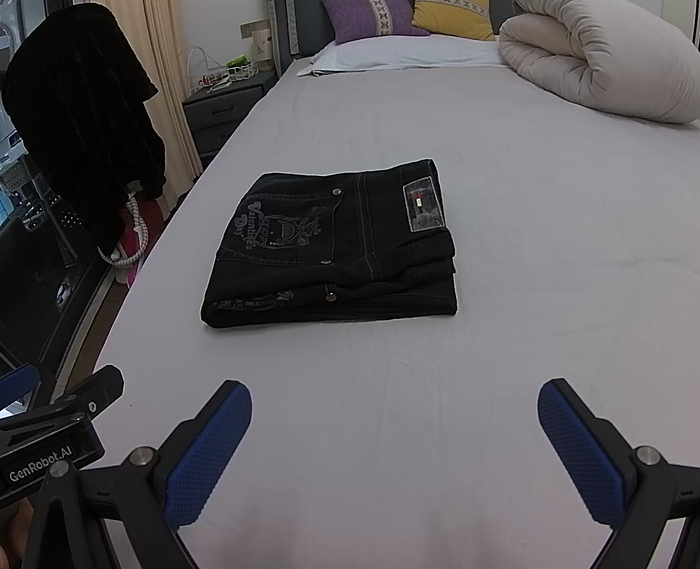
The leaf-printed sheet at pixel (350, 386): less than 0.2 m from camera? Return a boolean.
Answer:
I can't spot any leaf-printed sheet.
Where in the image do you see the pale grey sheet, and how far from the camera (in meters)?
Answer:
(564, 283), 0.324 m
